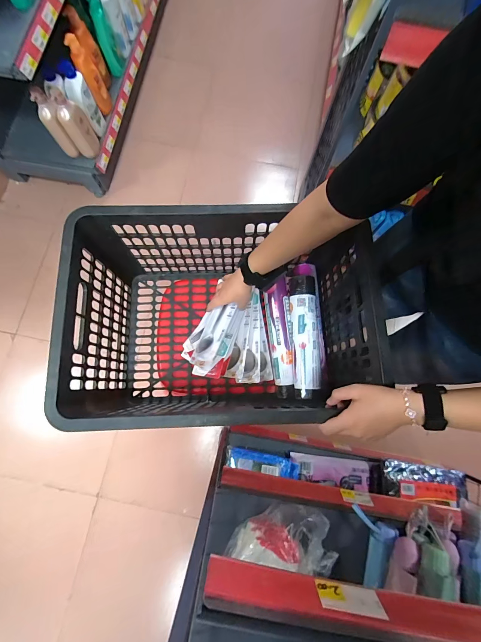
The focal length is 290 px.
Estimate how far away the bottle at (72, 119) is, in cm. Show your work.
Edges: (53, 87), (97, 156)
Physical size: about 29.6 cm
Apparent size = sqrt((97 - 53)^2 + (156 - 87)^2) = 82 px
Distance from the camera = focal length * physical size / apparent size = 290 * 29.6 / 82 = 104.7 cm
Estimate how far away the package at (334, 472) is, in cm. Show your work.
Edges: (291, 460), (369, 470)
Physical size: about 24.8 cm
Apparent size = sqrt((369 - 291)^2 + (470 - 460)^2) = 79 px
Distance from the camera = focal length * physical size / apparent size = 290 * 24.8 / 79 = 91.0 cm
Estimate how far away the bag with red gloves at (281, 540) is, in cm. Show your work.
Edges: (231, 536), (338, 558)
Physical size: about 19.4 cm
Apparent size = sqrt((338 - 231)^2 + (558 - 536)^2) = 109 px
Distance from the camera = focal length * physical size / apparent size = 290 * 19.4 / 109 = 51.6 cm
